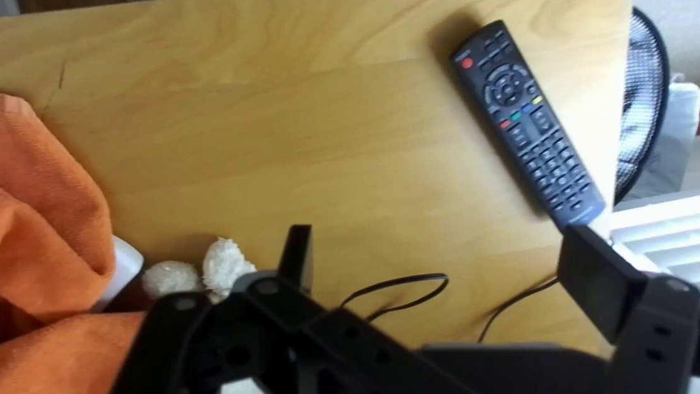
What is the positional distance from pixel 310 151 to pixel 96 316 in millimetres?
212

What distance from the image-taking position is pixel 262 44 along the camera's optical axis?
0.354 meters

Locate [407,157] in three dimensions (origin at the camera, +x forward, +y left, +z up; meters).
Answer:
(0.404, -0.050, 0.035)

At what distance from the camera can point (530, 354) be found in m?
0.095

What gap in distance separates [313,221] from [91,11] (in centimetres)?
23.5

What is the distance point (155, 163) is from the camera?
0.375m

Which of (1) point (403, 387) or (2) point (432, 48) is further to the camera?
(2) point (432, 48)

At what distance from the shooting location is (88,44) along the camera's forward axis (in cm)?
33.7

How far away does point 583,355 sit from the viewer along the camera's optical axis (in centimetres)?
9.5

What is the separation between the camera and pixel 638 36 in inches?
29.89

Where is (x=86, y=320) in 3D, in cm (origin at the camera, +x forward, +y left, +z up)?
(35.0, 20.0, -9.4)

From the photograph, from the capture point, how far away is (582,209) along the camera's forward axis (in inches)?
16.49

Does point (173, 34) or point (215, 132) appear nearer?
point (173, 34)

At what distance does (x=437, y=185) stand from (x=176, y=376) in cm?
35.3

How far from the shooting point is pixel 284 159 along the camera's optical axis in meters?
0.389

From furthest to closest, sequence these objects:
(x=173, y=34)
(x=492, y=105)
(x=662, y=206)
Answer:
(x=662, y=206) > (x=492, y=105) > (x=173, y=34)

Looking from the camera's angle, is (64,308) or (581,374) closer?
(581,374)

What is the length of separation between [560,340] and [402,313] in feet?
0.617

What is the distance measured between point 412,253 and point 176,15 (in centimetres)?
28.4

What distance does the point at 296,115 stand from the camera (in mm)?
377

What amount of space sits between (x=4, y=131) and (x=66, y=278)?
0.122 m

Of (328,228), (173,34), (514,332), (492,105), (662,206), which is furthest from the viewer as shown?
(662,206)

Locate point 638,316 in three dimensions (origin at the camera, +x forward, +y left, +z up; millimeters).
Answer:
(97, -60, -25)
